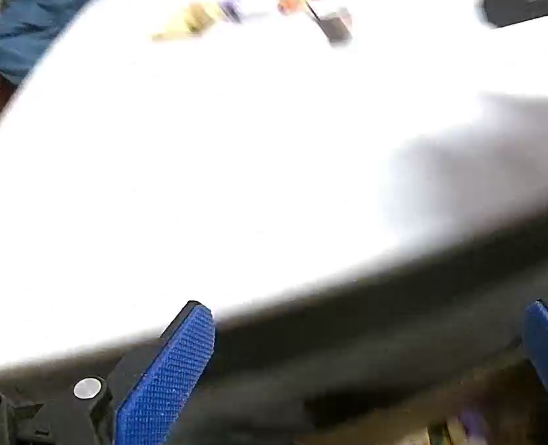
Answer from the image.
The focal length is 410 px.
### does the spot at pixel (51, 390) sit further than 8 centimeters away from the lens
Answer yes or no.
Yes.

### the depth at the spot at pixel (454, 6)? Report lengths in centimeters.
32.4

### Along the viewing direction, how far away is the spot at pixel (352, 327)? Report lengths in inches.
6.5

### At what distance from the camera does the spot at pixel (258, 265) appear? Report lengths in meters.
0.170

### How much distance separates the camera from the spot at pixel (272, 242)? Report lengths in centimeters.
17.7

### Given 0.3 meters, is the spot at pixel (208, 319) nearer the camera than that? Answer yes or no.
Yes.

